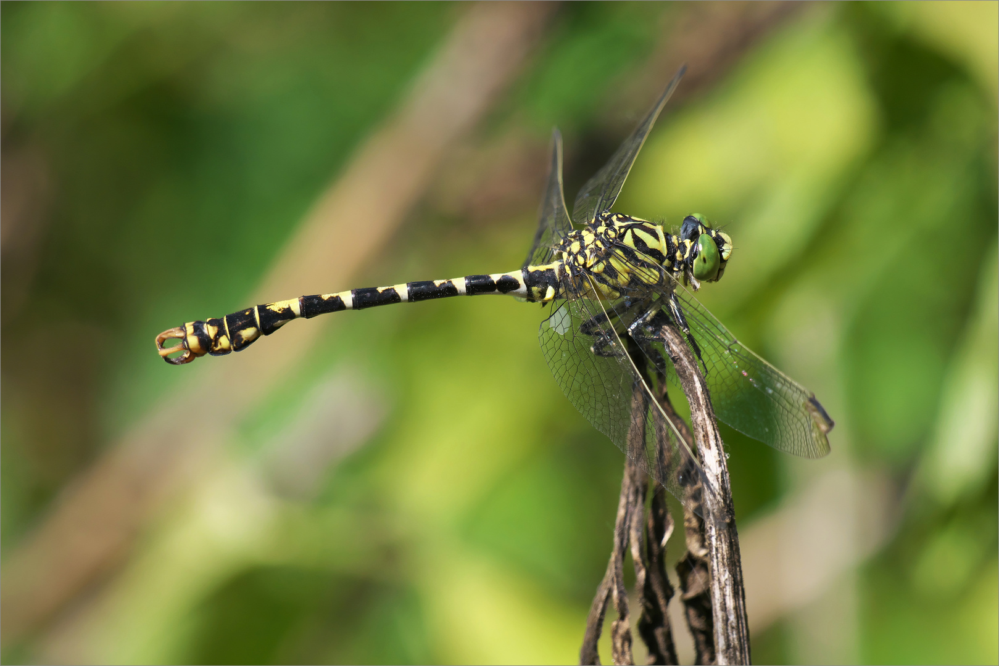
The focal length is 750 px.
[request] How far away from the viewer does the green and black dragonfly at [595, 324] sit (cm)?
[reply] 5.9 centimetres.
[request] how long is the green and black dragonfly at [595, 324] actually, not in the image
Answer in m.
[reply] 0.054 metres.
